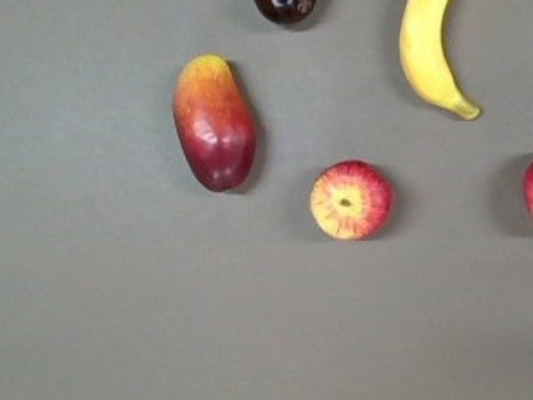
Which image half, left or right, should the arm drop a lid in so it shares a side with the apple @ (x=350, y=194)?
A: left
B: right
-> B
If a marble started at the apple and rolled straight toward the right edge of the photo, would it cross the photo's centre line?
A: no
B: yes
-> A
